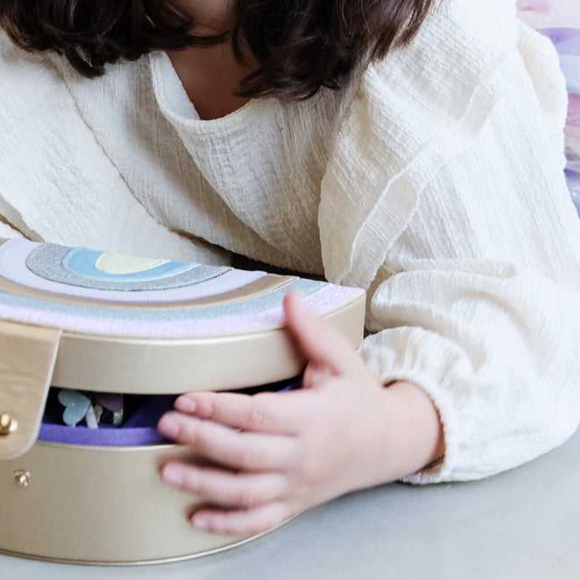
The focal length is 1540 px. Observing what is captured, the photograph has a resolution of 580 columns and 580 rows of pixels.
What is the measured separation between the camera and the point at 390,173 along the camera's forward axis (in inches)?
33.7

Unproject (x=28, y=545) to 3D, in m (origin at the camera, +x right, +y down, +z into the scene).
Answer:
(-0.12, 0.12, 0.72)

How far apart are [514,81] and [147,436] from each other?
12.8 inches

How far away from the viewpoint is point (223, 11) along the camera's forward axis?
954 mm

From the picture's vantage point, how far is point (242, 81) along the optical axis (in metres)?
0.92

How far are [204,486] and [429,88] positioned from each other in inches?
11.5

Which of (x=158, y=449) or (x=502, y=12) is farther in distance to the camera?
(x=502, y=12)

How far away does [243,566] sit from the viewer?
2.43ft

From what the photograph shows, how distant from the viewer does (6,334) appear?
68 centimetres

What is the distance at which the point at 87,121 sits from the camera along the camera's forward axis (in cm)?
97

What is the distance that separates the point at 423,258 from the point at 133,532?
0.25 meters

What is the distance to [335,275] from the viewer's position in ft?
2.96

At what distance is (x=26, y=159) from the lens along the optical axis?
948 millimetres

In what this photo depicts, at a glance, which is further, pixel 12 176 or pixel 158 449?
pixel 12 176

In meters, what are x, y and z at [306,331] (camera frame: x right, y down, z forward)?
(0.01, 0.02, 0.72)

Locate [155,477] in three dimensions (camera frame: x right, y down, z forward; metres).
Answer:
(-0.06, 0.09, 0.70)

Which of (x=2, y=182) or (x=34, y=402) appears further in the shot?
(x=2, y=182)

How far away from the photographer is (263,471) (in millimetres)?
716

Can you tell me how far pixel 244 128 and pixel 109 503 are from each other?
31 cm

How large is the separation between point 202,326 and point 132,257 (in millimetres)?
147

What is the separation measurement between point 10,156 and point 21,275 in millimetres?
207
